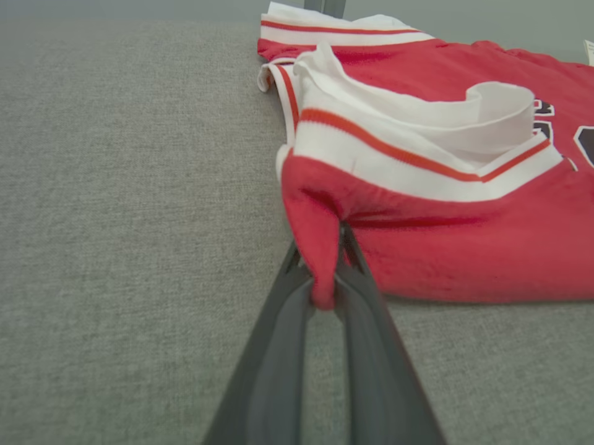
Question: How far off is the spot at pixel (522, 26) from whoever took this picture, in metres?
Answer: around 0.597m

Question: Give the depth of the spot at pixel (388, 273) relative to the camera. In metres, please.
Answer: around 0.117m

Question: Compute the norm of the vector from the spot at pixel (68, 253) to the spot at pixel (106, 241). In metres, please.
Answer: around 0.014m

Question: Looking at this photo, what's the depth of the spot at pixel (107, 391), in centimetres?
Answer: around 9.7cm

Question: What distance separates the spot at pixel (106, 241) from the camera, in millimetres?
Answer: around 123mm

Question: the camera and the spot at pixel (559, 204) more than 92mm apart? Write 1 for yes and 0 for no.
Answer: 1

